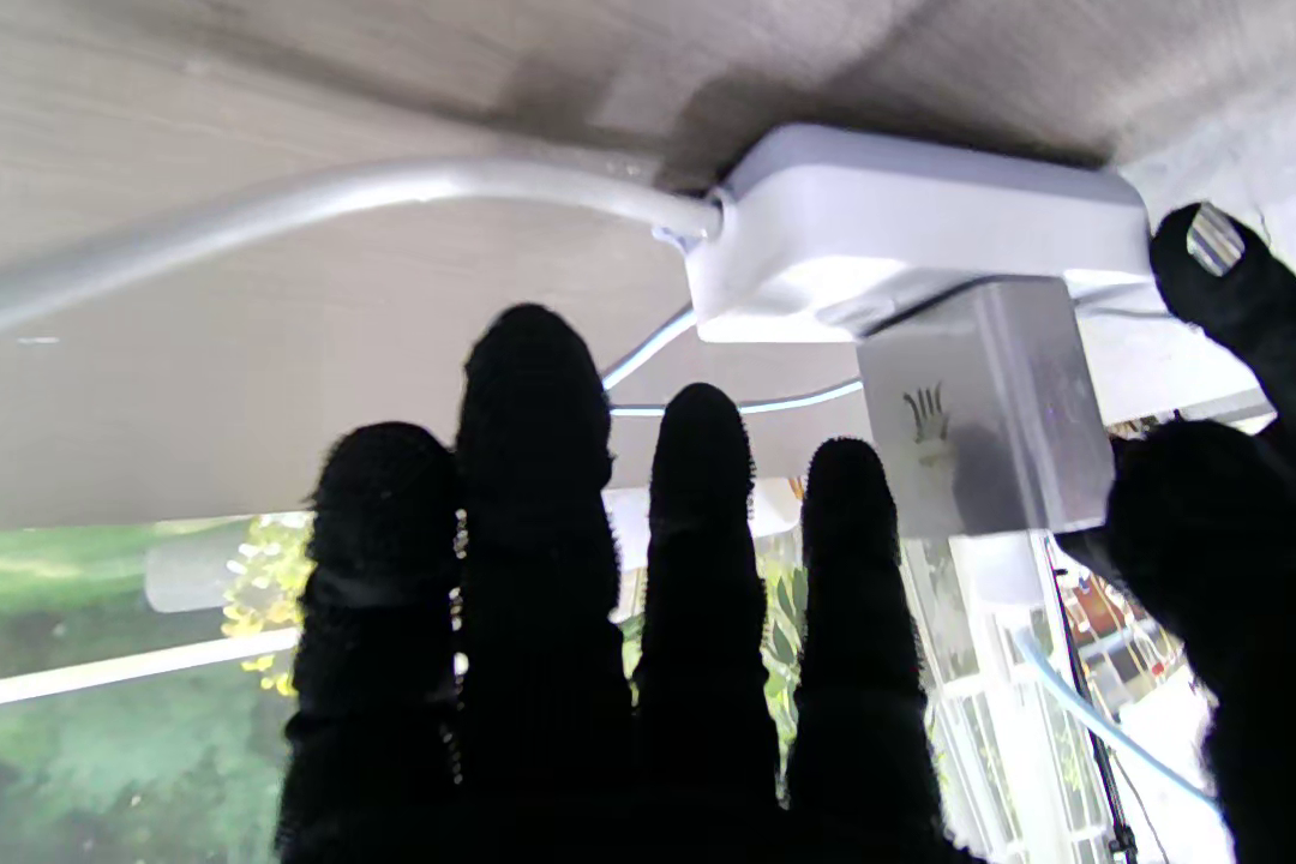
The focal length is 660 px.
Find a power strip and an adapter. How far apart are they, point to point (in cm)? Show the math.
Power strip: at (921, 216), depth ≈ 12.7 cm
Adapter: at (979, 408), depth ≈ 14.3 cm
Offset in the image plane ≈ 4.2 cm
Depth offset = 14.3 - 12.7 = 1.6 cm
Straight-line distance = √(offset in the image plane² + depth offset²) = √(4.2² + 1.6²) = 4.5 cm
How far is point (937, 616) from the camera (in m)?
0.993
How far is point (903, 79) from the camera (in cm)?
11.8
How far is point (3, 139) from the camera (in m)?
0.097
